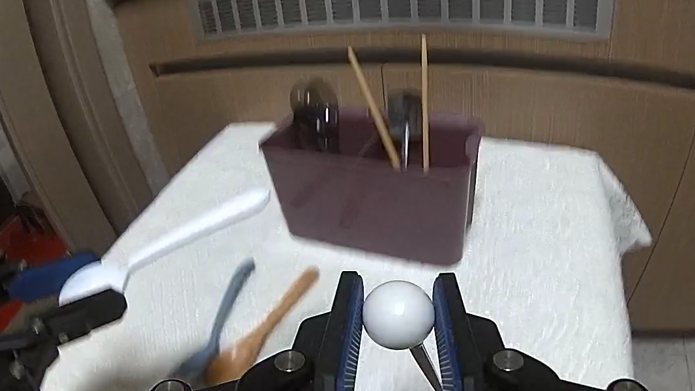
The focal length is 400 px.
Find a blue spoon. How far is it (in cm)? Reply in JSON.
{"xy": [190, 370], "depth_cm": 26.9}
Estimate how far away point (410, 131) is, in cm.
35.9
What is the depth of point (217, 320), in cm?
31.0
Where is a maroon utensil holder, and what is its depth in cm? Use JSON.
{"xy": [350, 199], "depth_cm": 33.8}
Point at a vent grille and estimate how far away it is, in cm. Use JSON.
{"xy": [563, 2], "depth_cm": 40.7}
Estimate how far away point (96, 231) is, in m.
0.655
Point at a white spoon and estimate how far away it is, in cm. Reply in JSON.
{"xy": [111, 273], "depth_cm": 15.7}
